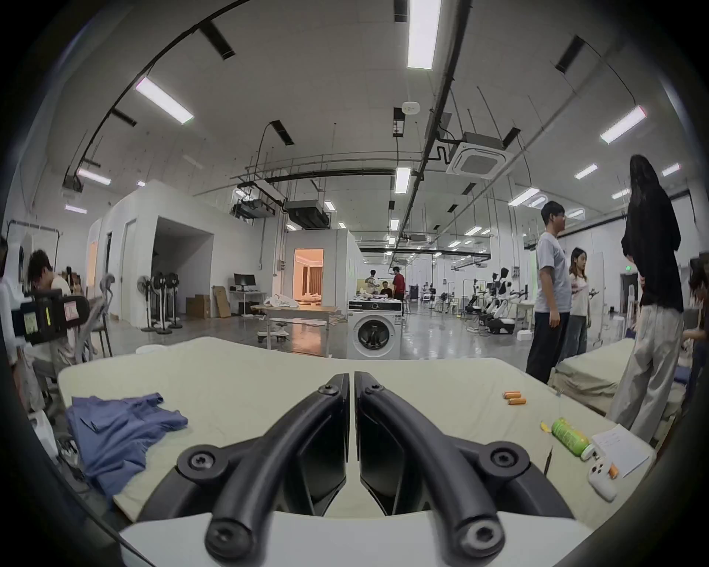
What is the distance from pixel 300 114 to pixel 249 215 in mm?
3736

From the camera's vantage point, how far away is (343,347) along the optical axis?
347.2 centimetres

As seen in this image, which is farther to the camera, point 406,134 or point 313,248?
point 313,248

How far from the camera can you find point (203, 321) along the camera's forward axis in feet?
14.387

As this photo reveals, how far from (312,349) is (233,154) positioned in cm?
690.0

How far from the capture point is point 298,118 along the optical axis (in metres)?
4.294

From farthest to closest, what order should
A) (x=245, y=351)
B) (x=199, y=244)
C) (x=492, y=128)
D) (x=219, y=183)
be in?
(x=219, y=183), (x=199, y=244), (x=492, y=128), (x=245, y=351)

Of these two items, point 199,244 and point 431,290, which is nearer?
point 199,244

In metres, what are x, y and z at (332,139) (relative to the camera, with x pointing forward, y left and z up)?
(5.290, 0.671, 4.294)

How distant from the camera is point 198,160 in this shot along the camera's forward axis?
5.371 metres

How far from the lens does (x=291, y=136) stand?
5.032 m

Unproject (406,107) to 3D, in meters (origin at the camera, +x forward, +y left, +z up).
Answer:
(2.038, -0.664, 2.282)

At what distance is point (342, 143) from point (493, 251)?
6.200m

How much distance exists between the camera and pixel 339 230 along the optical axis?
7431 millimetres

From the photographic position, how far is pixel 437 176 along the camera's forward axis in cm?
679.3

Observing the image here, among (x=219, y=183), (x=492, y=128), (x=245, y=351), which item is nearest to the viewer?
(x=245, y=351)

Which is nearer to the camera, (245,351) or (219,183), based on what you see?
(245,351)

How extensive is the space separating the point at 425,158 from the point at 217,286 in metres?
6.178

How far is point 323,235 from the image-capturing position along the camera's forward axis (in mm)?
7458

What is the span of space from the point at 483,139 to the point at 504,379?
12.133 ft

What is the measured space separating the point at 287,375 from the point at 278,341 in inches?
112.94

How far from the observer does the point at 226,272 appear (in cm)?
558.2

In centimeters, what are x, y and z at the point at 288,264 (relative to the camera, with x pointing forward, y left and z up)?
(754.0, 245.7, 73.7)
